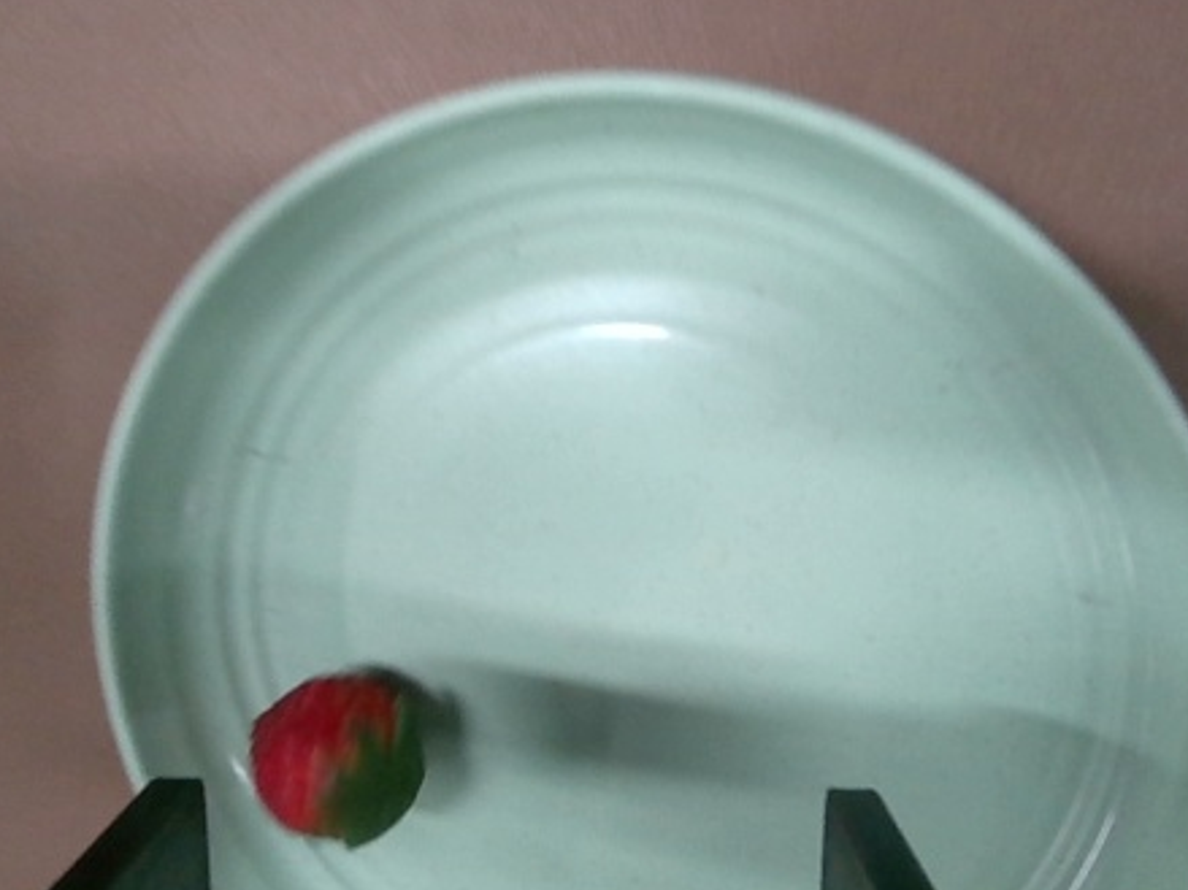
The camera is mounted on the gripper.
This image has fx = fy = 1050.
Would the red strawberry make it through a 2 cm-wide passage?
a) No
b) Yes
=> a
